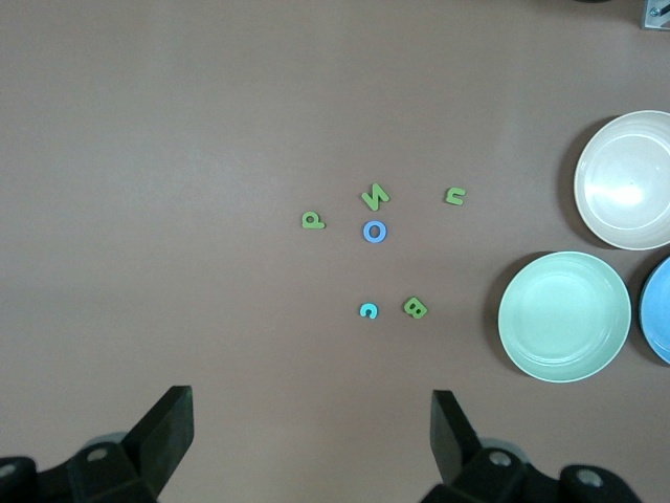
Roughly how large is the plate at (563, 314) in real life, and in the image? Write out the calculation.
Real size ≈ 19.4 cm
Opposite edges: (498, 316), (630, 316)
Size in pixels = 630 - 498 = 132 px
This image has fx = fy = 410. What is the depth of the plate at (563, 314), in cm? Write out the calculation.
Distance = focal length * real size / size in pixels = 410 * 19.4 / 132 = 60.3 cm
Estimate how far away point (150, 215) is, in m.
0.599
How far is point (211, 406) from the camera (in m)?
0.629
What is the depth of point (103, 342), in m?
0.617
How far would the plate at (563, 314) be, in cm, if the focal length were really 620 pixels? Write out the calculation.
Distance = focal length * real size / size in pixels = 620 * 19.4 / 132 = 91.1 cm
